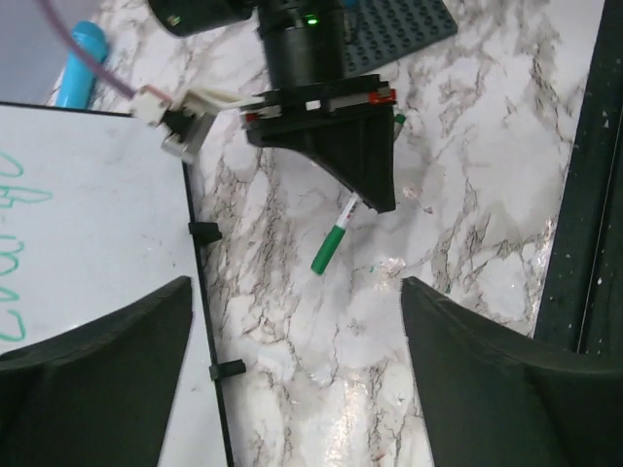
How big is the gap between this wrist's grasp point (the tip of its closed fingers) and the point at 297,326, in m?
0.226

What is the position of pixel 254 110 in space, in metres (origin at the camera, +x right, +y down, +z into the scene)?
(-0.037, -0.080, 0.237)

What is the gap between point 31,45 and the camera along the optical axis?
0.556m

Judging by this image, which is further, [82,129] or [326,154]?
[82,129]

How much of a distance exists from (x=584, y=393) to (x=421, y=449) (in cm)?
30.2

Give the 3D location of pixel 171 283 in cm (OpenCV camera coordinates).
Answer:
(-5.0, 1.6, 13.4)

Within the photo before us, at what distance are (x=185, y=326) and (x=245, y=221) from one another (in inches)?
11.19

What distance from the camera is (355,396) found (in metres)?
0.332

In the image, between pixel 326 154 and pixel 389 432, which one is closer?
pixel 326 154

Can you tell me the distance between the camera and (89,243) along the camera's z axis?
347 millimetres

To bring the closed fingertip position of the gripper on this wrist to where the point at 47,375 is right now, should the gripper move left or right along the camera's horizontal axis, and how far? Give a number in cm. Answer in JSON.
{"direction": "left", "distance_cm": 4.1}

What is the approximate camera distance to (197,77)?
505 mm

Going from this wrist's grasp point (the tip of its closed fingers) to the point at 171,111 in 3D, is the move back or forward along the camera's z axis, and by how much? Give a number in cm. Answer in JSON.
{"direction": "forward", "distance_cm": 8.4}

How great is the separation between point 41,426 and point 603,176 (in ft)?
1.360

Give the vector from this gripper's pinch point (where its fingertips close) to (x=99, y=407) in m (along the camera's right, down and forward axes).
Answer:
(-0.041, 0.019, -0.066)

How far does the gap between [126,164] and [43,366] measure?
37.9 cm

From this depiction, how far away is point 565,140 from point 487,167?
7.3cm

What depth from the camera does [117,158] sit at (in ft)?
1.311

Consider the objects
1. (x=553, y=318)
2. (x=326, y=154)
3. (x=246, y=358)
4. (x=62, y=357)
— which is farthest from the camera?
(x=246, y=358)

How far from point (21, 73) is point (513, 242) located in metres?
0.688

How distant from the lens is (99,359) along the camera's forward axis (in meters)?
0.083

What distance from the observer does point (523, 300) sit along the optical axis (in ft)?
1.048

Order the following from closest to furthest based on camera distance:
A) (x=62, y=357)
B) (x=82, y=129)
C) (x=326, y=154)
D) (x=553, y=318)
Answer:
(x=62, y=357) → (x=326, y=154) → (x=553, y=318) → (x=82, y=129)

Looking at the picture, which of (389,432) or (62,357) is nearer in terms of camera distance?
(62,357)

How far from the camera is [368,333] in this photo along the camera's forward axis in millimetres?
346

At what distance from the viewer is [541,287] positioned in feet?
1.046

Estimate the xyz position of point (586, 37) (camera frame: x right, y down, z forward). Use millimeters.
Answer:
(271, -200, 376)
